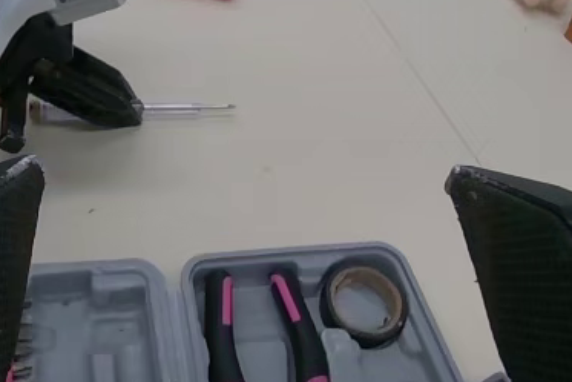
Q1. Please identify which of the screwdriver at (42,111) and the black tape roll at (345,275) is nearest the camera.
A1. black tape roll

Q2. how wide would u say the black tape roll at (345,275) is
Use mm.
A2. 42

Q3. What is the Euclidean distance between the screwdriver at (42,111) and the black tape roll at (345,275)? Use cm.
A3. 20.6

